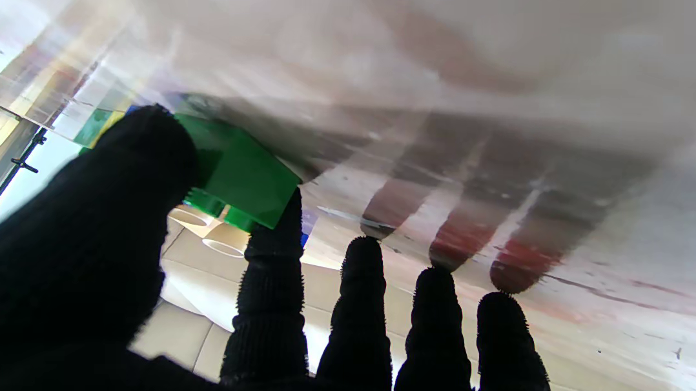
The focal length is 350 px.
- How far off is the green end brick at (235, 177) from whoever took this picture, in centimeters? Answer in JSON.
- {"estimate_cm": 9.1}
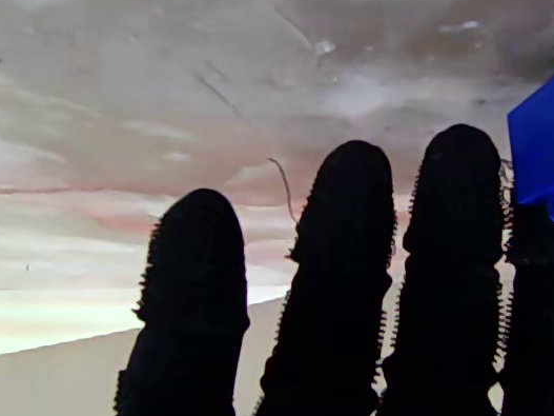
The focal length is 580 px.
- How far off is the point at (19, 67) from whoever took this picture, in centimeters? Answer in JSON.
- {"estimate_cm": 12.2}
